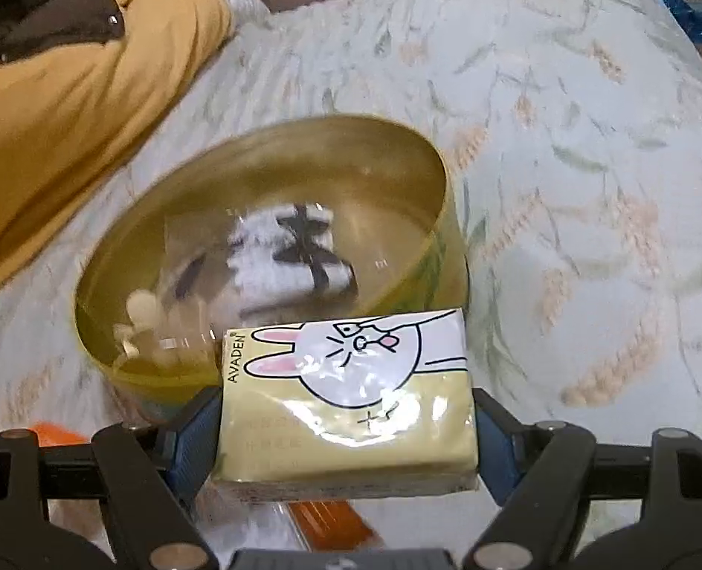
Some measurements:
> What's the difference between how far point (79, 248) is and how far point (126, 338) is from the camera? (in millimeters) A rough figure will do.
165 mm.
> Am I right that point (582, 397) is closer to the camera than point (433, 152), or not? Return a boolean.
True
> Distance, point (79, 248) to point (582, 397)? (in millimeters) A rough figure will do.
462 mm.
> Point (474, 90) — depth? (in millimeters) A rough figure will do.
545 mm.
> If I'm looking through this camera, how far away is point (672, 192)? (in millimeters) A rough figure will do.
357 mm.
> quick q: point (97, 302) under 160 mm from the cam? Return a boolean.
False
